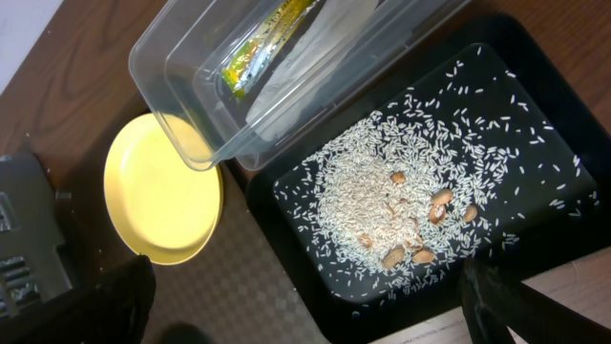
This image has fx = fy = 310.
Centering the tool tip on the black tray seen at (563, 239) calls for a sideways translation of 20.7cm to the right.
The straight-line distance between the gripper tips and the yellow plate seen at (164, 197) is 34.9cm.
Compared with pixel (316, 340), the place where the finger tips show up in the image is higher.
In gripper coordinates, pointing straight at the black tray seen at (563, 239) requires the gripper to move down.
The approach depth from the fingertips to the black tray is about 13.0cm.
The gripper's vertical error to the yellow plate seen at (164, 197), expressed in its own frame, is 12.4cm down.
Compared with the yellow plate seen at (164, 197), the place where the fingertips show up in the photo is lower.
